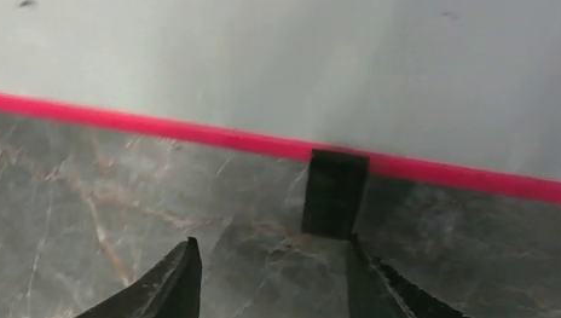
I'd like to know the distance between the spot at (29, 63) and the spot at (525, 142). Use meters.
About 0.115 meters, straight-line.
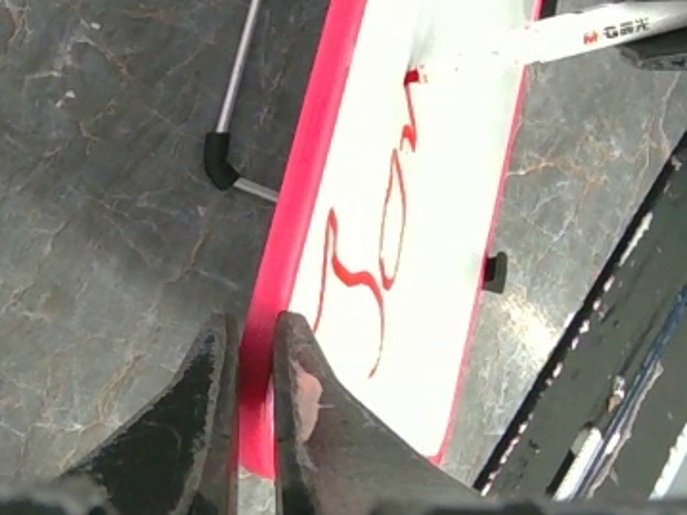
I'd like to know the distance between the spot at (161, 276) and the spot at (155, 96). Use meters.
About 0.077 meters, straight-line.
